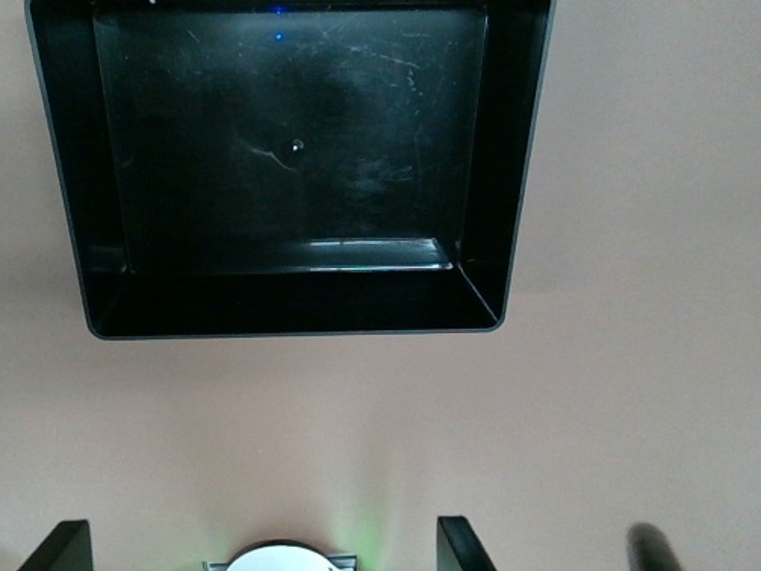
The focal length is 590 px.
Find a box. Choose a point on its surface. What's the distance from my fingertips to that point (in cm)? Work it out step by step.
Where the fingertips would meet: pixel (264, 526), depth ≈ 16.4 cm
Box: pixel (291, 158), depth ≈ 49.0 cm
Ahead = object depth - fingertip depth = 49.0 - 16.4 = 32.6 cm
Right of the fingertips ≈ 0.1 cm
Down from the fingertips ≈ -18.9 cm
Total distance = √(ahead² + right² + down²) = √(32.6² + 0.1² + (-18.9)²) = 37.7 cm
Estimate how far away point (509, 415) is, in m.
0.612
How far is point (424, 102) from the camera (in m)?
0.469
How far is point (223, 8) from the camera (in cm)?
43.3
